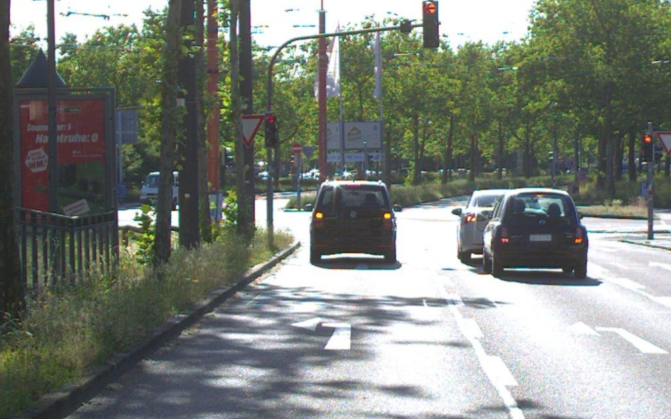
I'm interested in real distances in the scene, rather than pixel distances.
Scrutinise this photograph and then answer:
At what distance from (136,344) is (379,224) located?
26127 mm

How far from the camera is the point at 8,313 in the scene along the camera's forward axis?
62.4 ft

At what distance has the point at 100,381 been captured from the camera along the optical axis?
1604cm

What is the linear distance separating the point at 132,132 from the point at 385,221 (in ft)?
45.4

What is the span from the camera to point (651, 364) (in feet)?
65.5

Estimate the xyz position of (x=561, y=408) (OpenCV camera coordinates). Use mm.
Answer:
(1586, 1385, 15955)

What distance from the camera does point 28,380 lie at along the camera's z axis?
14.8 metres

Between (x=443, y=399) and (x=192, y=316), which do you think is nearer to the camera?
(x=443, y=399)

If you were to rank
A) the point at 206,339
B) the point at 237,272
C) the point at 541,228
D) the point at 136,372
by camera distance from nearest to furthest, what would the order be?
the point at 136,372 < the point at 206,339 < the point at 237,272 < the point at 541,228

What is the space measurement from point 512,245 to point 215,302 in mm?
14133

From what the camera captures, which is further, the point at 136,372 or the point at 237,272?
the point at 237,272

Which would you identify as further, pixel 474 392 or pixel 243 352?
pixel 243 352

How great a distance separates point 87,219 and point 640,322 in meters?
6.51

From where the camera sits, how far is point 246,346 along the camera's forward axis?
21.5 m

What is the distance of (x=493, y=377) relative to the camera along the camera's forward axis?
18.5 m

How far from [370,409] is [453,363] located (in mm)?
4018

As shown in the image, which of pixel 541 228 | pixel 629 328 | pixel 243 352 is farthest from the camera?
pixel 541 228

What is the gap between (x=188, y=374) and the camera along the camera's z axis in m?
18.3

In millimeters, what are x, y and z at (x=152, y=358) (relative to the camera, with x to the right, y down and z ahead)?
(-1493, 1211, 18676)

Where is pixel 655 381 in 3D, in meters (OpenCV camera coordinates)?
(2.58, 1.38, 18.31)

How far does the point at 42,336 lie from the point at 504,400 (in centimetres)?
384

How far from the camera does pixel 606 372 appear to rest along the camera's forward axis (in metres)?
19.1

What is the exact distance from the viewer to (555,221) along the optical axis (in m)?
38.7
